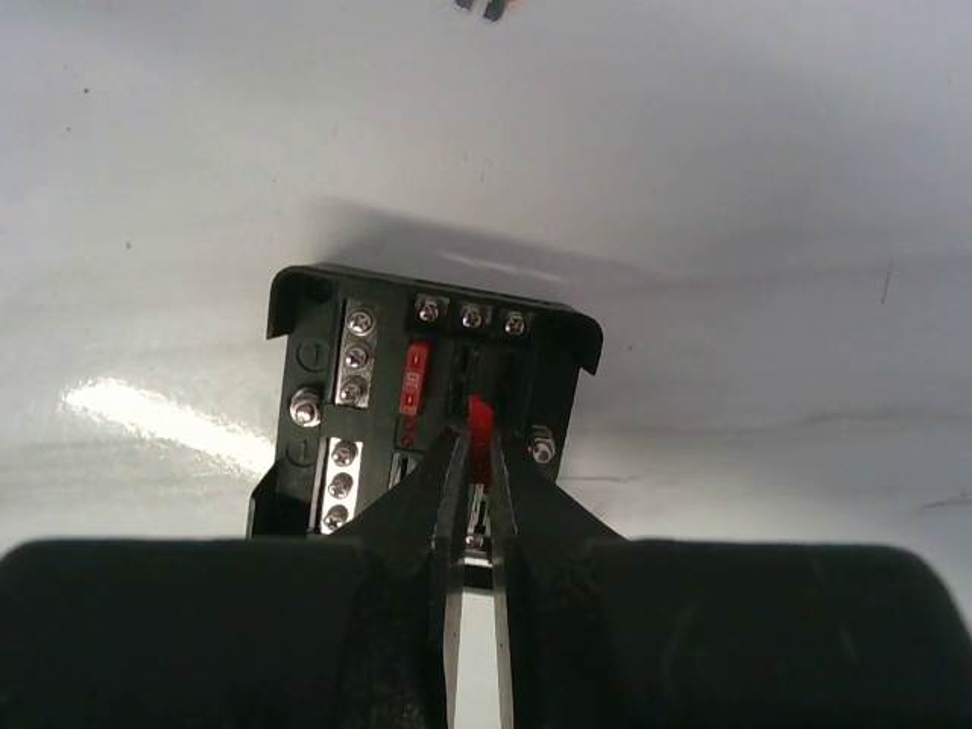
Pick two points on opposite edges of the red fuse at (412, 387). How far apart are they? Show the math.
Physical size ≈ 2.0 cm
Opposite edges: (408, 415), (419, 342)
Size in the image = √((419 - 408)² + (415 - 342)²) = 74 px
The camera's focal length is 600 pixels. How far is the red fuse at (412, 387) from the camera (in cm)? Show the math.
Distance from the camera = focal length · physical size / size in the image = 600 · 2.0 / 74 = 16.2 cm
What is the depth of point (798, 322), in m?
0.195
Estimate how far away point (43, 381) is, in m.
0.192
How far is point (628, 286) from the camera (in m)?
0.191
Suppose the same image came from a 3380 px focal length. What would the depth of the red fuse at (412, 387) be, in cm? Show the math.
Distance from the camera = focal length · physical size / size in the image = 3380 · 2.0 / 74 = 91.4 cm
